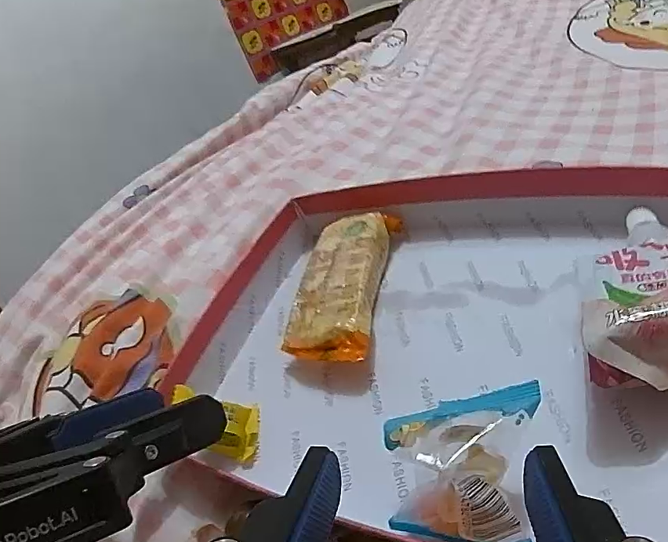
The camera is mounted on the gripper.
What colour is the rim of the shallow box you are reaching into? Red
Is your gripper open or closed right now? My gripper is open, with its two fingertips apart.
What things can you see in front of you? I can see a shallow box holding a packet of crackers or biscuits, a clear and blue snack packet, a small yellow packet and a pouch with a white cap partly behind another wrapper, all on a checked cloth with cartoon pictures.
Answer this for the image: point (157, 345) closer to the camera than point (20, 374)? yes
